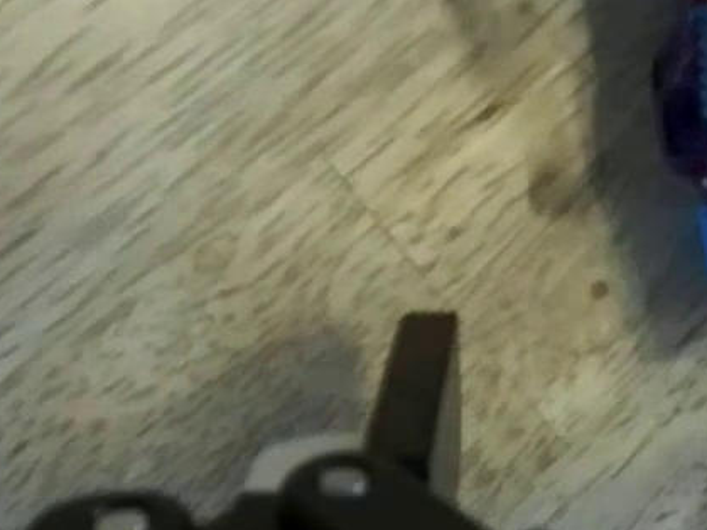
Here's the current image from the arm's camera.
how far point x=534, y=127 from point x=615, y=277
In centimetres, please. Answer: Approx. 2.8 cm
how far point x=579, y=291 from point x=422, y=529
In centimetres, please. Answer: Approx. 7.9 cm
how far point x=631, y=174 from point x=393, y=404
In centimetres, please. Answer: Approx. 6.3 cm
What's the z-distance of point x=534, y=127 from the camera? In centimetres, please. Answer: Approx. 17.2 cm
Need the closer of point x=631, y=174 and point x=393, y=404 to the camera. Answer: Point x=393, y=404
